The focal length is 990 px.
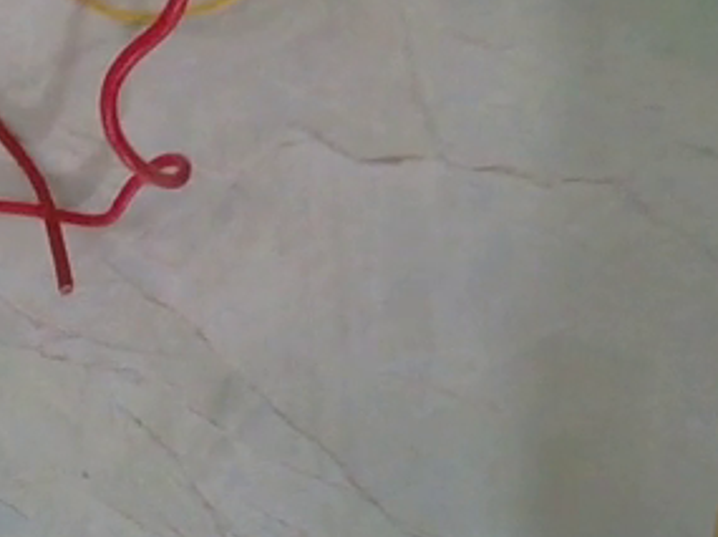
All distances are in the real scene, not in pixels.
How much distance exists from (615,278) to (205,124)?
93 millimetres

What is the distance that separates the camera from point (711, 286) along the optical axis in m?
0.212

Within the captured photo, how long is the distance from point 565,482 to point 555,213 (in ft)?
0.178

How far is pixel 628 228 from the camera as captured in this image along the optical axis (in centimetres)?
21.4

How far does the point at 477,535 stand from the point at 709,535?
0.144ft

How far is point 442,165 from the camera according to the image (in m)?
0.217

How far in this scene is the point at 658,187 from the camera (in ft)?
0.700

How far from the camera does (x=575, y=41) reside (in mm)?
215

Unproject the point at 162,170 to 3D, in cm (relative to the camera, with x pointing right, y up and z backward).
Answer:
(-4.5, 2.2, -22.1)

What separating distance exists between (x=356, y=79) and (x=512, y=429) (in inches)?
3.16

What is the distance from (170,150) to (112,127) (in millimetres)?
15

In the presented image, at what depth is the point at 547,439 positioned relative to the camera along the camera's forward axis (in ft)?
0.703

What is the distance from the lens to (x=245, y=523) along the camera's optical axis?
0.219m

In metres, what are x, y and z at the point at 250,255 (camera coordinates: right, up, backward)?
(-0.024, 0.003, -0.220)

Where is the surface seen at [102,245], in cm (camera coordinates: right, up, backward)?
(-5.9, 0.5, -22.2)

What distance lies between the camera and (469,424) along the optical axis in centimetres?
21.6

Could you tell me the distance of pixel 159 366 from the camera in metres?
0.221

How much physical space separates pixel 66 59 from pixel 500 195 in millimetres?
104
